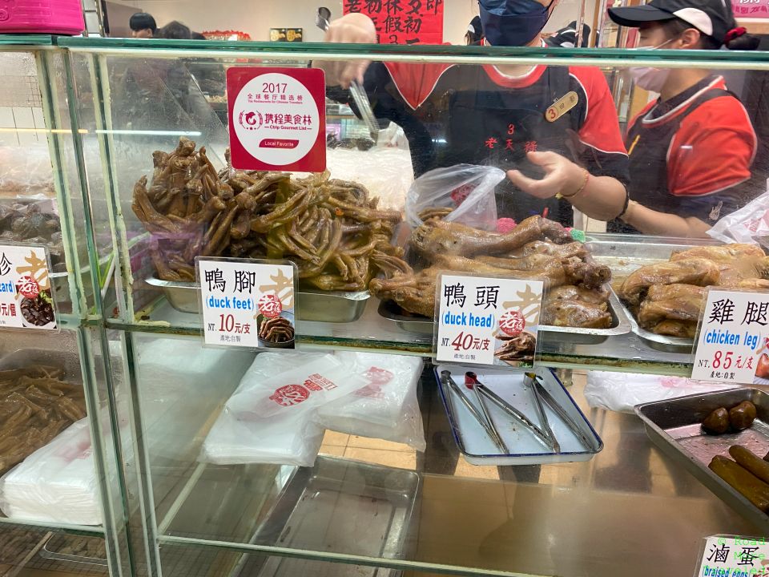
the red and black uniform shirt at (501, 123) vs the metal tray at (562, 332) depth delta	0.27 m
the point at (90, 88) z-depth	1.14 m
depth of the white face mask at (650, 74)	1.32 m
depth reading for the point at (27, 38)	1.11 m
real distance the metal tray at (562, 332) to the white face mask at (650, 74)	0.52 m
the red and black uniform shirt at (501, 123) → the point at (90, 88) length	0.75 m
depth of the point at (737, 107)	1.35 m
depth reading for the point at (134, 283)	1.25 m
